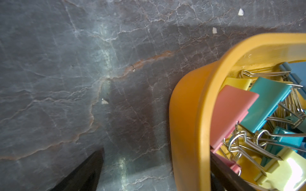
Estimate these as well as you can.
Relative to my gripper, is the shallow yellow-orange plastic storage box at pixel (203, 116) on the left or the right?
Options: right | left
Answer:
right
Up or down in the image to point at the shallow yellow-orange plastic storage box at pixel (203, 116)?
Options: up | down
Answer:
up
